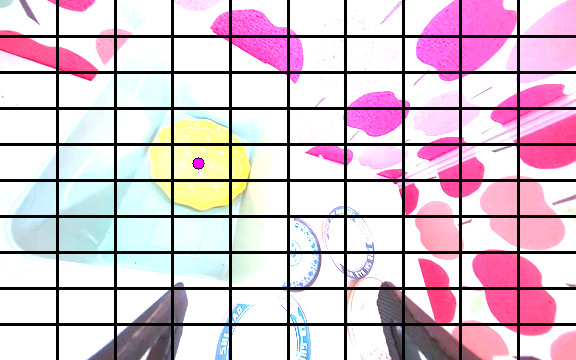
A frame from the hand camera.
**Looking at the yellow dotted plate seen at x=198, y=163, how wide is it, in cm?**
19.4

